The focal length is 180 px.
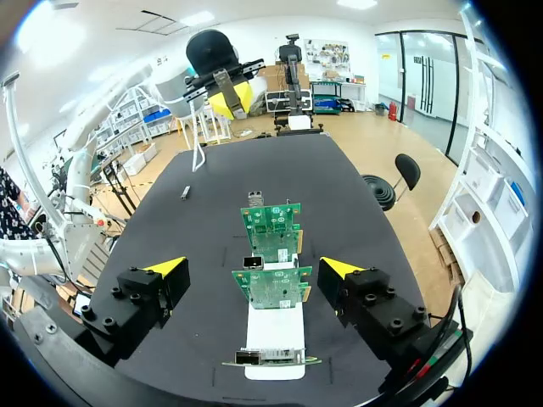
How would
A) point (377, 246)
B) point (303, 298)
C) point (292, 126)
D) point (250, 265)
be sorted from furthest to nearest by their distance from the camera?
point (292, 126) → point (377, 246) → point (303, 298) → point (250, 265)

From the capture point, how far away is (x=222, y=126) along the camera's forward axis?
104.34 inches

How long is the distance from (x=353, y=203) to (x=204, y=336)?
1.295ft

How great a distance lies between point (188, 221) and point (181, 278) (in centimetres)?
33.4

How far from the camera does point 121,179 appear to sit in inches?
91.63

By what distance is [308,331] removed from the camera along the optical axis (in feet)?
0.637

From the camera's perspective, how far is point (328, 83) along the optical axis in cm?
289.3

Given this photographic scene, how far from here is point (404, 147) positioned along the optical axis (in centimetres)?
197.6

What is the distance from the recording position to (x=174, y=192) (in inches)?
19.99

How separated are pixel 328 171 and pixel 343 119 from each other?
320.3 cm

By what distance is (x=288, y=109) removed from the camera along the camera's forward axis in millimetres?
2674

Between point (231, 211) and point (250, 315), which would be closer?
point (250, 315)

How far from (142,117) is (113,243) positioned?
4.256m

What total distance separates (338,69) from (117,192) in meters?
4.428

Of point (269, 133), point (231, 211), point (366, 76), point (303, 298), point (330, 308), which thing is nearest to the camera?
point (303, 298)

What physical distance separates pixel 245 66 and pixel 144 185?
2561mm

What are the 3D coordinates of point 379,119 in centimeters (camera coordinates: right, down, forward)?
(256.7, -169.6, 294.7)

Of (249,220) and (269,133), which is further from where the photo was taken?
(269,133)

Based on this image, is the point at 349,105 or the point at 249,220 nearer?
the point at 249,220

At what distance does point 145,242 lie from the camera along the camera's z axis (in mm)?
360

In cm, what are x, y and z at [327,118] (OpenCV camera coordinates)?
(129.6, -152.6, 301.7)

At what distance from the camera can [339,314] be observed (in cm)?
7.1

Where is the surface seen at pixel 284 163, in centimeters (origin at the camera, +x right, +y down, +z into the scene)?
(7.5, -10.7, 54.1)
